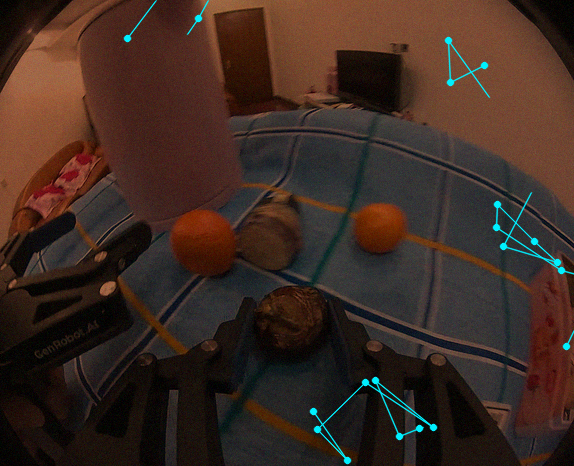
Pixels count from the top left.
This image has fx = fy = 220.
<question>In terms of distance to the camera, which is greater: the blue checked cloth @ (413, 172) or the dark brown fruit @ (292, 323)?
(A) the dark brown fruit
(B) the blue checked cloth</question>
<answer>B</answer>
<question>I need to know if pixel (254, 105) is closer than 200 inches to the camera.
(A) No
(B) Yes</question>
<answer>B</answer>
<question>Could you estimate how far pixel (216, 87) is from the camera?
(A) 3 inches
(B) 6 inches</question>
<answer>B</answer>
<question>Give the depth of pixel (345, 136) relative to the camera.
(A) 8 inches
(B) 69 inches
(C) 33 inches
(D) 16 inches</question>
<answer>A</answer>
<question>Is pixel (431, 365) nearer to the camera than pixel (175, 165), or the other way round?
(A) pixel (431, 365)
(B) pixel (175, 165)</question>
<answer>A</answer>
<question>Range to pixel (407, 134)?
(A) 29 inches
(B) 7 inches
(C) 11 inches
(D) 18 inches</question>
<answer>B</answer>
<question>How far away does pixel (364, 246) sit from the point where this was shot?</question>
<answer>6 inches</answer>
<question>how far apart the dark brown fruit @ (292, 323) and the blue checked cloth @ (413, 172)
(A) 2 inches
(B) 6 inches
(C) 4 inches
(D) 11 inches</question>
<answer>B</answer>
